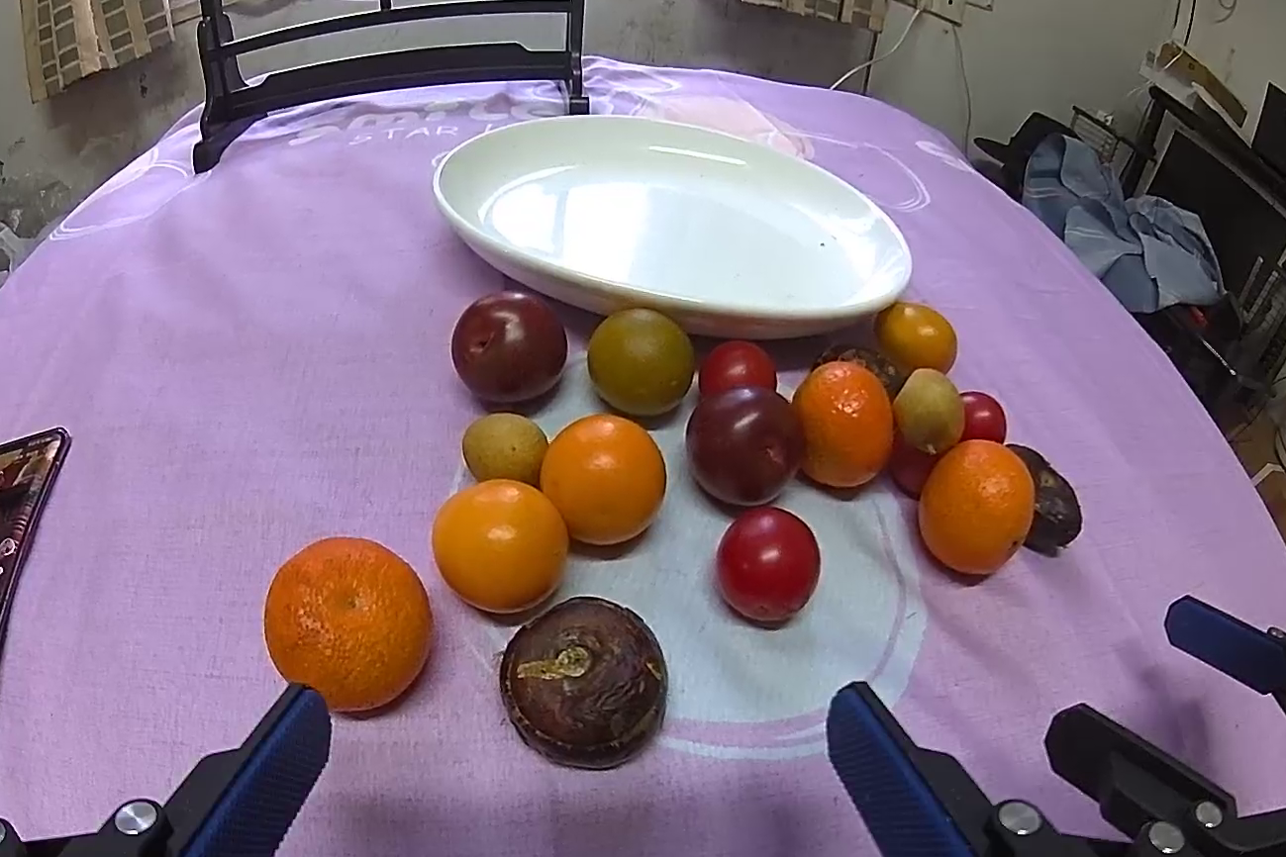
7 cm of clearance, enough for the brown wrinkled fruit at (583, 675)?
yes
Tell me the distance from the viewpoint to the white plate at (737, 238).
approximately 30.7 cm
depth of the brown wrinkled fruit at (583, 675)
approximately 13.9 cm
distance the brown wrinkled fruit at (583, 675) and the white plate at (737, 238)
approximately 27.1 cm
